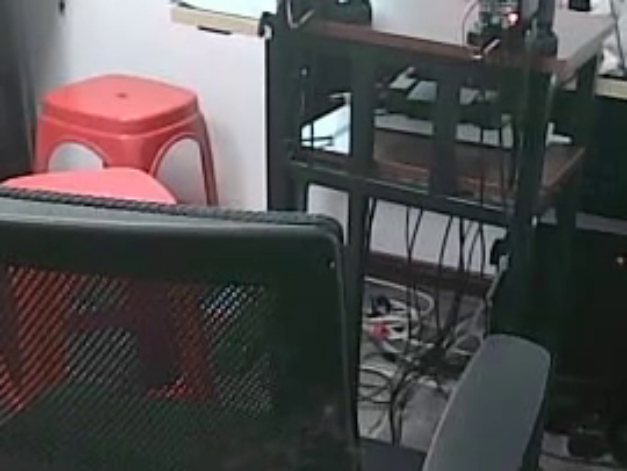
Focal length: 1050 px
Q: How far is the spot at pixel (135, 133) from where the picture was taken? Answer in m. Return JSON.
A: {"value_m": 1.87}
Q: The spot at pixel (135, 133) to the spot at pixel (391, 147), how far? Answer in m. Return JSON.
A: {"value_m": 0.74}
Q: The spot at pixel (94, 249) further away than the spot at pixel (391, 147)? Return JSON.
A: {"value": false}
Q: Which is the far one, the spot at pixel (279, 265) or the spot at pixel (107, 5)? Return JSON.
A: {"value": "spot at pixel (107, 5)"}
Q: Judging from the image, how far is the spot at pixel (107, 5) from the spot at pixel (286, 170)? Answer in m. Return JSON.
A: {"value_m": 0.90}
Q: whether the spot at pixel (45, 147) is farther from the viewer than the spot at pixel (286, 170)
Return JSON.
A: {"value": true}
Q: Please estimate how far the spot at pixel (279, 265) lies from the spot at pixel (45, 147). Answer in m. Return JSON.
A: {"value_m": 1.59}
